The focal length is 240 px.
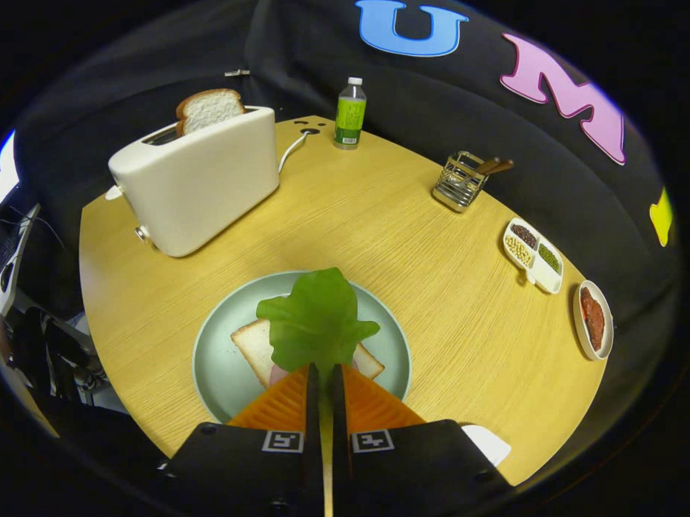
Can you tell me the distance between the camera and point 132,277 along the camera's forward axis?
251 mm

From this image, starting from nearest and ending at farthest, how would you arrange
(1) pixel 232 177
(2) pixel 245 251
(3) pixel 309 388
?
(3) pixel 309 388 → (1) pixel 232 177 → (2) pixel 245 251

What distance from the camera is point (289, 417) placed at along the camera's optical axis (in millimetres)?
80

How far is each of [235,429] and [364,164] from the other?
0.539 metres

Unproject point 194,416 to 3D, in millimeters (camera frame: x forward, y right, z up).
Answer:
(160, -152, -185)

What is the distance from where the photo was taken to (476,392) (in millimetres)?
208

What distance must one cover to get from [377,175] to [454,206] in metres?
0.169

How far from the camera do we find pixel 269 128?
268 millimetres

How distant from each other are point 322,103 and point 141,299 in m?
0.850

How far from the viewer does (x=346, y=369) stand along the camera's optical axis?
0.137 meters

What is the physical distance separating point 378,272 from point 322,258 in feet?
0.247

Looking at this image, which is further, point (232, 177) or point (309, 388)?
point (232, 177)

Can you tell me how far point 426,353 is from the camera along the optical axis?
24.1 centimetres

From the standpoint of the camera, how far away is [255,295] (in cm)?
23.5

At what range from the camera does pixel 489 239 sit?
0.377 meters

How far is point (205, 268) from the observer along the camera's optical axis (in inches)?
11.06

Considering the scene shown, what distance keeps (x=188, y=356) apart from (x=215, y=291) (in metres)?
0.098

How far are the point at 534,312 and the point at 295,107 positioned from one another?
102.1 cm

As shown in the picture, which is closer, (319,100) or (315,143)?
(315,143)

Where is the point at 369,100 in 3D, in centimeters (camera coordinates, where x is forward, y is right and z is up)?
(56.6, 8.0, 53.6)

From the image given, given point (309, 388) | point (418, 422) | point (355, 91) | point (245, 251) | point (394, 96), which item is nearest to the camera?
point (418, 422)

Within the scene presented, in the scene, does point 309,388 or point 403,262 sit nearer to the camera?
point 309,388

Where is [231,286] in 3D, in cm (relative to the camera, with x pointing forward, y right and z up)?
(26.9, -13.7, -3.8)
